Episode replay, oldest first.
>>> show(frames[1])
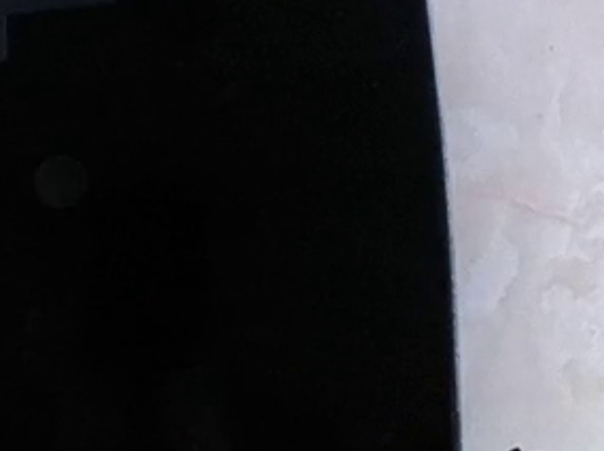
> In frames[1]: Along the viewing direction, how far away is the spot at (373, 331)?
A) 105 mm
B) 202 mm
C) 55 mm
A
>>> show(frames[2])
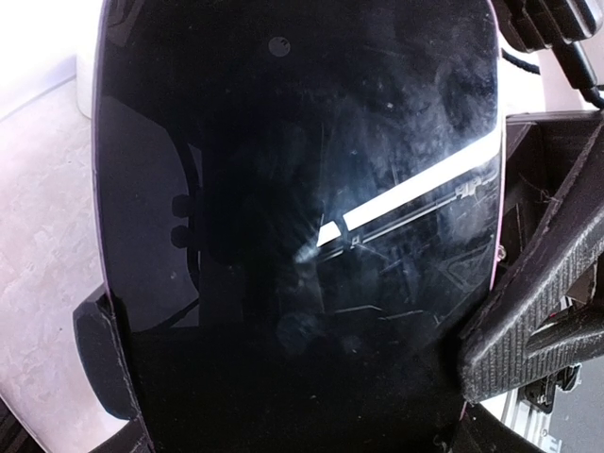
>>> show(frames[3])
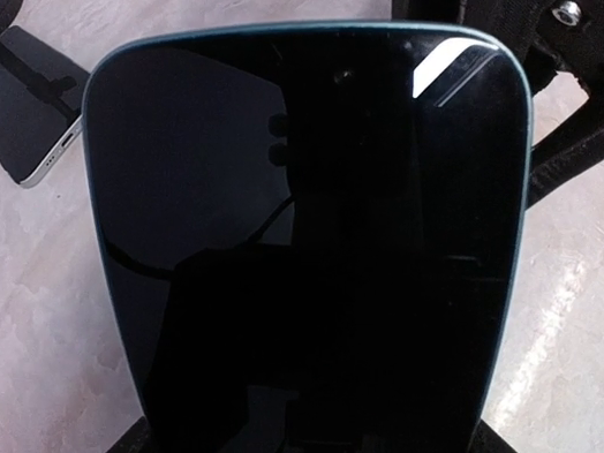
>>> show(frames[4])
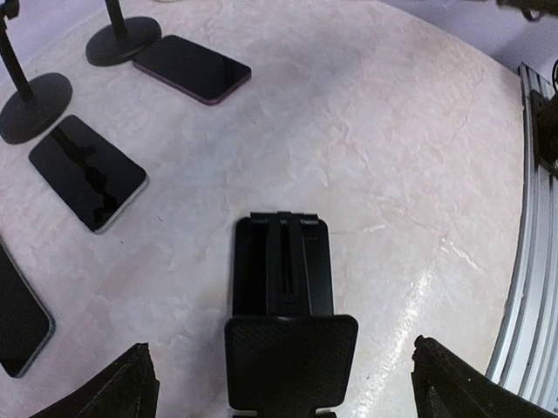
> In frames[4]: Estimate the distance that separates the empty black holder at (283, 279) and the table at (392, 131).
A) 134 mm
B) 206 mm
B
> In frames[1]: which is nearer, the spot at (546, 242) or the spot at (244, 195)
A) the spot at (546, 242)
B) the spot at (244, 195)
B
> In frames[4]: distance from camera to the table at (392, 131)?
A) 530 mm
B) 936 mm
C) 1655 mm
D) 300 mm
D
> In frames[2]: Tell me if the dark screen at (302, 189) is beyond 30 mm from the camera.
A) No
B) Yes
B
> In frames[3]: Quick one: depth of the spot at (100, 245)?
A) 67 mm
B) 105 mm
A
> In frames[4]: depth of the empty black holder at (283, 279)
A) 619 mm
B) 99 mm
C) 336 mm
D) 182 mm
D
